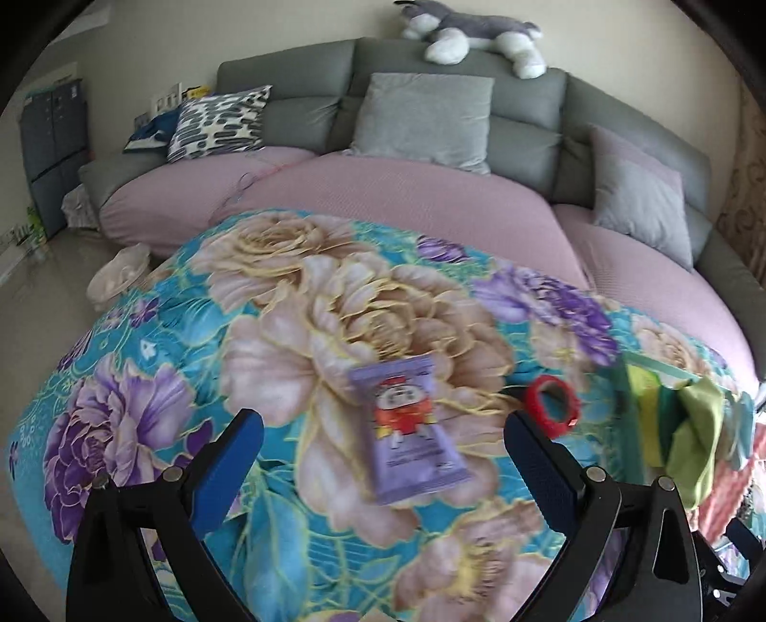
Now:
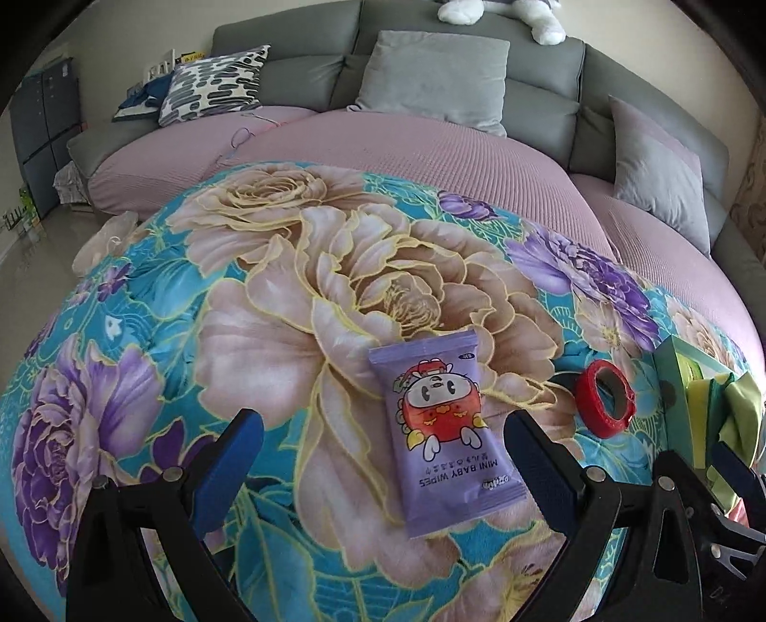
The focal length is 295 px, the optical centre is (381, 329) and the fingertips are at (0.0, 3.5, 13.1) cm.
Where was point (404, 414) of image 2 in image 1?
[374, 414]
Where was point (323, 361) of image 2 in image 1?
[318, 378]
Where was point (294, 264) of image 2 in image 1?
[297, 304]
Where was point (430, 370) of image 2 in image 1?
[395, 383]
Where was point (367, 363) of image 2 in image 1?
[351, 380]
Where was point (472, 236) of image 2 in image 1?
[443, 277]
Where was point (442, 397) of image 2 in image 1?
[403, 402]
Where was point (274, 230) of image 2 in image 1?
[280, 276]
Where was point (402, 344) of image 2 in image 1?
[377, 365]
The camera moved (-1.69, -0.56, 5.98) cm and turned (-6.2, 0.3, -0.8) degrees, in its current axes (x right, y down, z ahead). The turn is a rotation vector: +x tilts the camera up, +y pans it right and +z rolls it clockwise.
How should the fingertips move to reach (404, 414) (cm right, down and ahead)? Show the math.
Match in image 1: (374, 414)
Lens distortion: small
Without the rotation = (374, 414) rotated by (6.2, -0.3, 0.8) degrees = (372, 380)
Disparity in y = 380 - 414 = -34 px
Pixels from centre = 380 - 329 = 51 px
Depth = (focal length * move down - pixels from centre * move ahead) / disparity = (295 * (-0.56) - 51 * 5.98) / (-34) = (-165.2 - 304.98) / (-34) = -470.18 / (-34) = 13.8 cm
Right of the camera = (x - centre x) * depth / focal length = (404 - 381) * 13.8 / 295 = 1.1 cm
Down from the camera = (y - centre y) * depth / focal length = (414 - 329) * 13.8 / 295 = 4.0 cm
Offset = (right, down, depth) - fingertips = (1.1, 4.0, 13.8) - (0.0, 3.5, 13.1) = (1.1, 0.5, 0.7) cm
Between the fingers? maybe
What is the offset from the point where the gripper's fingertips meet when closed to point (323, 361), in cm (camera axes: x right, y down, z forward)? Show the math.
Match in image 1: (318, 378)
Lens distortion: small
Without the rotation = (318, 378) rotated by (6.2, -0.3, 0.8) degrees = (317, 345)
Disparity in y = 345 - 361 = -16 px
Pixels from centre = 345 - 329 = 16 px
Depth = (focal length * move down - pixels from centre * move ahead) / disparity = (295 * (-0.56) - 16 * 5.98) / (-16) = (-165.2 - 95.68) / (-16) = -260.88 / (-16) = 16.3 cm
Right of the camera = (x - centre x) * depth / focal length = (323 - 381) * 16.3 / 295 = -3.2 cm
Down from the camera = (y - centre y) * depth / focal length = (361 - 329) * 16.3 / 295 = 1.8 cm
Offset = (right, down, depth) - fingertips = (-3.2, 1.8, 16.3) - (0.0, 3.5, 13.1) = (-3.2, -1.7, 3.2) cm
Between the fingers? no
